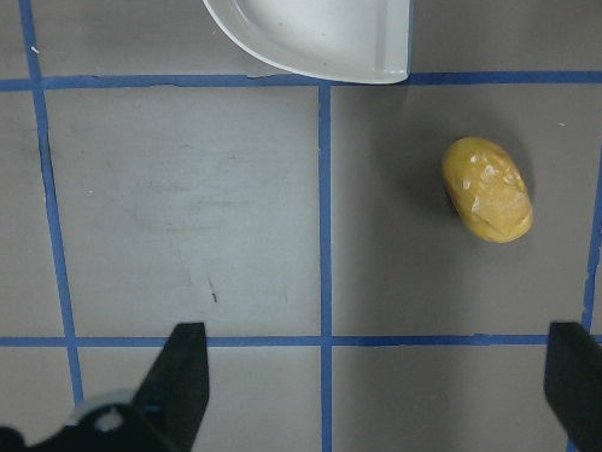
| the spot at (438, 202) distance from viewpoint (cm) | 48.0 |
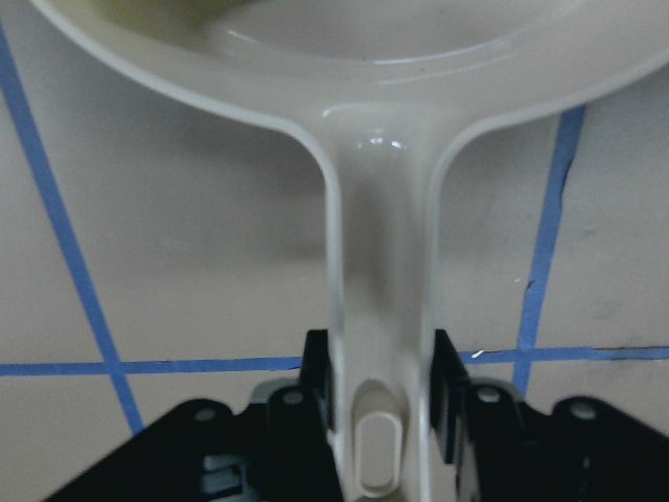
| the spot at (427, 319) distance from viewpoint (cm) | 15.1 |
